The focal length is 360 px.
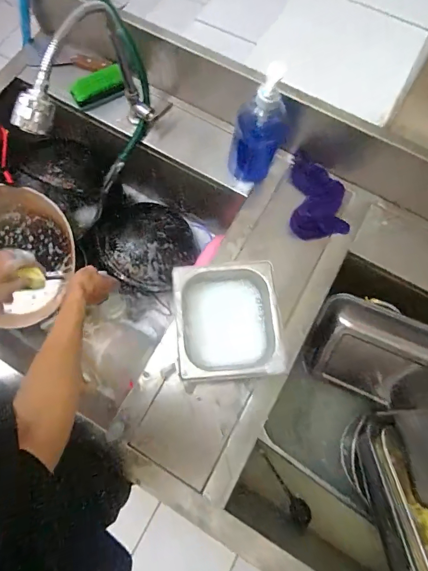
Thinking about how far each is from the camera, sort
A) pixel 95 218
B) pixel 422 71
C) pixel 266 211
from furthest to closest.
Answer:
pixel 95 218 → pixel 266 211 → pixel 422 71

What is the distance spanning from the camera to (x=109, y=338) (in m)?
0.81

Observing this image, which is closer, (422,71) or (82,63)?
(422,71)

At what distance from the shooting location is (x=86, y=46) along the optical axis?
82.9 centimetres

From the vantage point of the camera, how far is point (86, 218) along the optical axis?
2.788 feet

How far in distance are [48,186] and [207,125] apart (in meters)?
0.38

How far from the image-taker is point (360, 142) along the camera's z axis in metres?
0.70

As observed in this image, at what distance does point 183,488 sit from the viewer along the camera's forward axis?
1.974ft

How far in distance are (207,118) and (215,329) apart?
1.506ft

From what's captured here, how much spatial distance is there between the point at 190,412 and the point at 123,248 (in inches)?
15.53

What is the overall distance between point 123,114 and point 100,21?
251mm

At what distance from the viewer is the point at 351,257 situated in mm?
711

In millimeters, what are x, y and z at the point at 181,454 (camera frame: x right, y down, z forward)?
(-55, 272, 618)

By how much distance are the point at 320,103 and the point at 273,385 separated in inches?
19.80

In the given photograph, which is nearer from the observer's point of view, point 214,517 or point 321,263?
point 214,517

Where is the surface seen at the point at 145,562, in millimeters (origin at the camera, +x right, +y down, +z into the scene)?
(-234, 912, 1288)

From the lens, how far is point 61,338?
51.4 cm

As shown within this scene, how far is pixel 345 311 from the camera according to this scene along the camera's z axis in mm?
719

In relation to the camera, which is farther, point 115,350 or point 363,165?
point 115,350

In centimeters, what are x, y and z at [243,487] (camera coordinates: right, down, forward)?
(6.2, 44.3, 85.6)

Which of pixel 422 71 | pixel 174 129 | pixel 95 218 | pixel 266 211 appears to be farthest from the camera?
pixel 95 218

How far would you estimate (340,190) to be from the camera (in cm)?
72.1

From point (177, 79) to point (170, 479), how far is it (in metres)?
0.78
